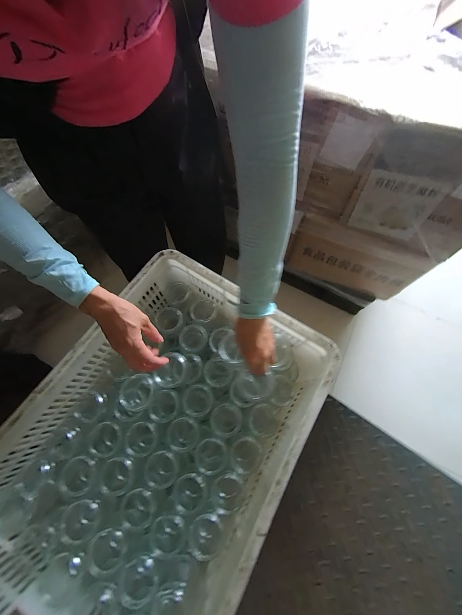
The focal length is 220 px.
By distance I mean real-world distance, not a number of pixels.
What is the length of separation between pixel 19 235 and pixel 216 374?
0.435m

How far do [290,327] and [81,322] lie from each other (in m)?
1.014

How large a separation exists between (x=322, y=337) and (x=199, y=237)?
1.128ft

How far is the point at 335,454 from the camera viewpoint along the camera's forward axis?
2.074 feet

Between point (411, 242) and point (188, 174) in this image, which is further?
point (411, 242)

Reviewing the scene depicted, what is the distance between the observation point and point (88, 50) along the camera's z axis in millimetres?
178

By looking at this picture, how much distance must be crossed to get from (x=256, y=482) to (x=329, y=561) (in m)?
0.386

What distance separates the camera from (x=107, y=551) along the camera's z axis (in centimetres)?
41.7

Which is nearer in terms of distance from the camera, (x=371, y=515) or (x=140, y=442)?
(x=140, y=442)

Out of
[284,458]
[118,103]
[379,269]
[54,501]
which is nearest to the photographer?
[118,103]

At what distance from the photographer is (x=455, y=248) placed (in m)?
0.609

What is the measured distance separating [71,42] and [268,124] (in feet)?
0.527

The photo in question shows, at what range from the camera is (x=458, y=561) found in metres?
0.539

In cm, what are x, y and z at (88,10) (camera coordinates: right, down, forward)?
(-9.5, -19.9, 15.0)

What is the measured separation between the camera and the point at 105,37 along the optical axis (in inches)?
6.86

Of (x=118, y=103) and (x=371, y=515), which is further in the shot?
(x=371, y=515)

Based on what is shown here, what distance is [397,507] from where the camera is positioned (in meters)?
0.608

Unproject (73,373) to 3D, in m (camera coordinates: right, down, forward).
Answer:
(-0.289, 0.122, 0.414)

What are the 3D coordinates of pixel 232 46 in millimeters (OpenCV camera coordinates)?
(2, -210, 181)

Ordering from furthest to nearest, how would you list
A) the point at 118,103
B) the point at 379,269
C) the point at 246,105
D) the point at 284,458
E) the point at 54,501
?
the point at 379,269, the point at 54,501, the point at 284,458, the point at 118,103, the point at 246,105

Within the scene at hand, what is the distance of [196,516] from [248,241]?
0.474m

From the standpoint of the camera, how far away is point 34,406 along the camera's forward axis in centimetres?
36.7

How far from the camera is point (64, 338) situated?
3.222 ft
